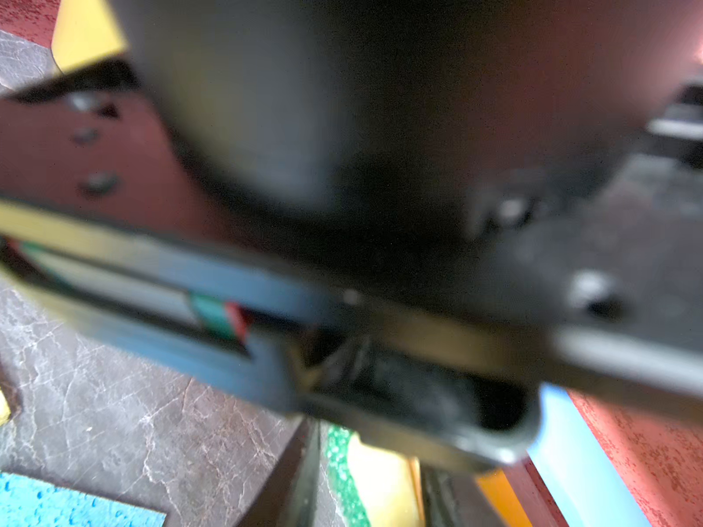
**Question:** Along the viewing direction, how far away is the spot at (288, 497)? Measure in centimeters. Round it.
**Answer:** Looks like 6 cm.

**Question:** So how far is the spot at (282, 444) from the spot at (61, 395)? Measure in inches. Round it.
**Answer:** That's roughly 5 in.

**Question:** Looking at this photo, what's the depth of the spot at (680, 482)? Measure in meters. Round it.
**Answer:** I'd say 0.42 m.

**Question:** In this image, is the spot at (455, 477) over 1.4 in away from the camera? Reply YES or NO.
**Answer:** YES

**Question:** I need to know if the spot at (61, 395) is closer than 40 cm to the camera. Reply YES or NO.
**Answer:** YES

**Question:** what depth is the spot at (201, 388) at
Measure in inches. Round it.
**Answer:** 8 in, roughly.

